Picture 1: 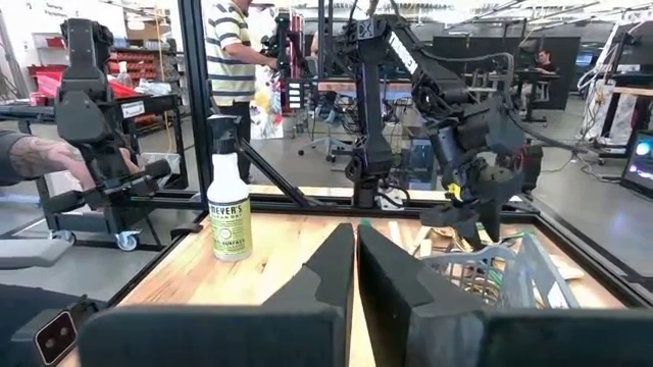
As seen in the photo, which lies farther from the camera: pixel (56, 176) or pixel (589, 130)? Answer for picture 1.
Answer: pixel (589, 130)
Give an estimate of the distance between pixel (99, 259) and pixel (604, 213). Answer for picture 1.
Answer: 346 cm
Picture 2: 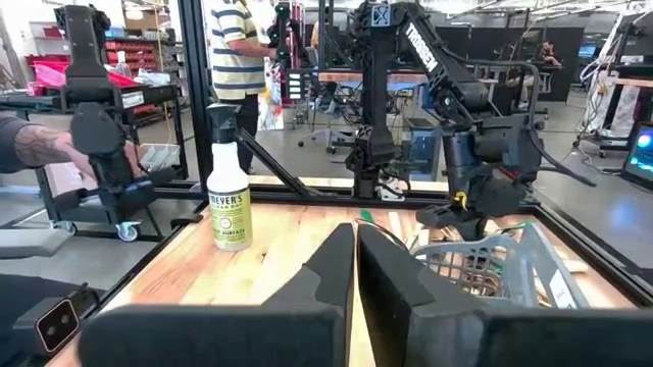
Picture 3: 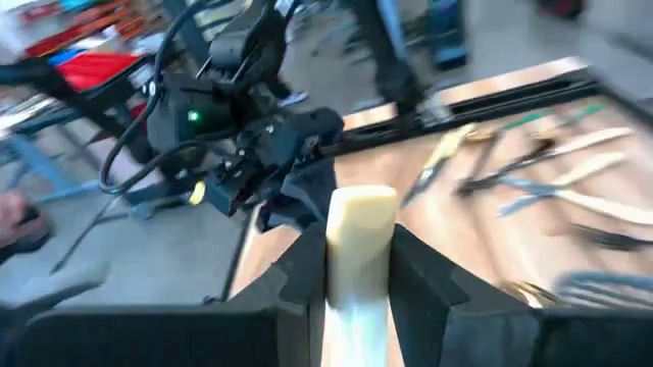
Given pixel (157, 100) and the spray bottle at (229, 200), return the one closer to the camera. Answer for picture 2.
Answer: the spray bottle at (229, 200)
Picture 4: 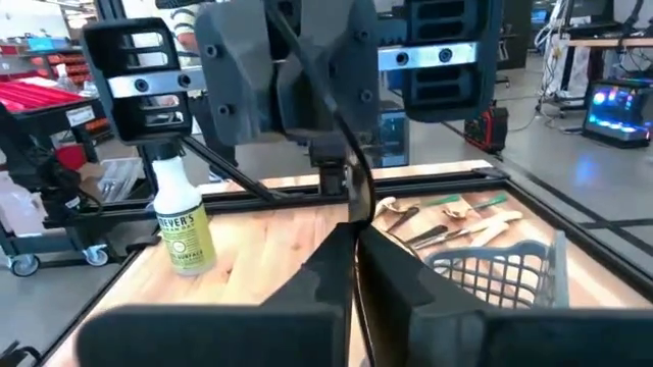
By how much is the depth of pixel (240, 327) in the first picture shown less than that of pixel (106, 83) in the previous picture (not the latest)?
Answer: 156 cm
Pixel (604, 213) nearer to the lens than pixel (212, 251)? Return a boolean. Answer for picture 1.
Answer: false
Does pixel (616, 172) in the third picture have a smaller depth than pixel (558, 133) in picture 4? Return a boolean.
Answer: true
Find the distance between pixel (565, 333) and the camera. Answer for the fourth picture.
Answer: 3 cm
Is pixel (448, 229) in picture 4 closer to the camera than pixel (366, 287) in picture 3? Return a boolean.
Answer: false
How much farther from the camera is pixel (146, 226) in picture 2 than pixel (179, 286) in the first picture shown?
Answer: 147 cm
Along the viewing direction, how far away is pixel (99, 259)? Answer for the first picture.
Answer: 184 cm
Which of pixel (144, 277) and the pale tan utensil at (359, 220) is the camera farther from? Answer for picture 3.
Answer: pixel (144, 277)
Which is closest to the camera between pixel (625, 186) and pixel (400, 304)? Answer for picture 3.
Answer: pixel (400, 304)
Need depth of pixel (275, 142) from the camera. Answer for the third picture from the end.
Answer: 410 cm
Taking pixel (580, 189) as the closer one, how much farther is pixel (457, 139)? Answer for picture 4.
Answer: 114 cm
